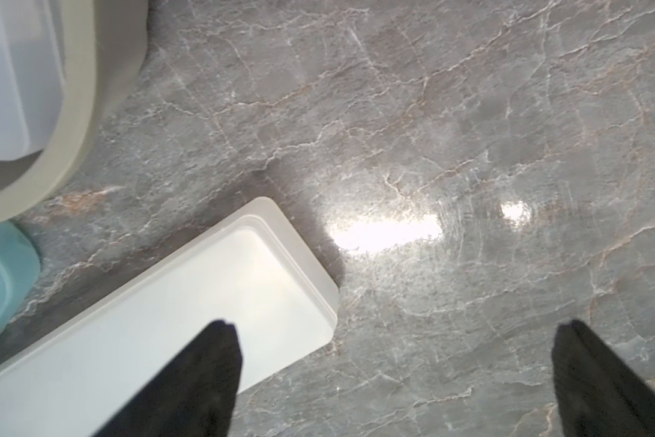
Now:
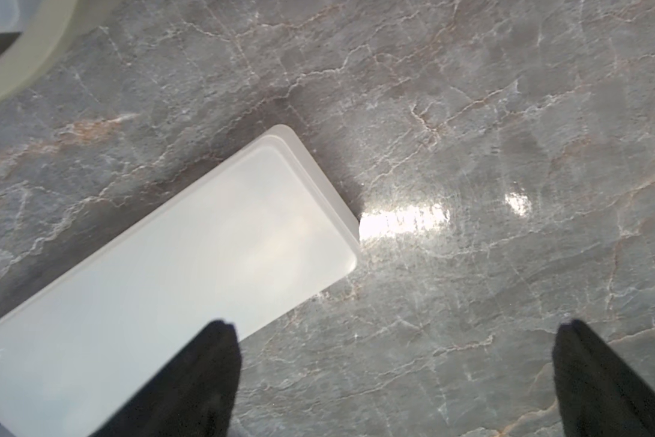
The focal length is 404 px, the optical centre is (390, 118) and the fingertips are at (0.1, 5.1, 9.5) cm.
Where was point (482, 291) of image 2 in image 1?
[460, 347]
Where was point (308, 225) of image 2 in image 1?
[285, 297]
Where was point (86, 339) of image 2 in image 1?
[75, 400]
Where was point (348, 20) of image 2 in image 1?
[321, 98]
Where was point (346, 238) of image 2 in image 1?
[322, 309]
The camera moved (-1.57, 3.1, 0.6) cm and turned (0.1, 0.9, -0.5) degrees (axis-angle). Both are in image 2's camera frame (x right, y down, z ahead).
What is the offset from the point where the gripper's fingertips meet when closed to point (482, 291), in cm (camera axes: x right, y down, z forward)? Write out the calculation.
In image 1: (460, 347)
Lens distortion: small, but non-square pixels can throw off triangulation
Depth by eye: about 21.5 cm
Right of the camera: about 4.9 cm
Down from the camera: about 8.6 cm
From the fingertips = (right, down, depth) - fingertips = (4.9, 8.6, 21.5) - (0.1, 5.1, 9.5) = (4.8, 3.5, 12.0) cm
Between the fingers? no
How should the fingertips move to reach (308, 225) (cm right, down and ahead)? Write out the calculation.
In image 1: (285, 297)
Lens distortion: small, but non-square pixels can throw off triangulation
Depth by eye: about 17.3 cm
Right of the camera: about -3.5 cm
Down from the camera: about 4.3 cm
From the fingertips = (right, down, depth) - fingertips = (-3.5, 4.3, 17.3) - (0.1, 5.1, 9.5) = (-3.6, -0.8, 7.8) cm
Between the fingers? no
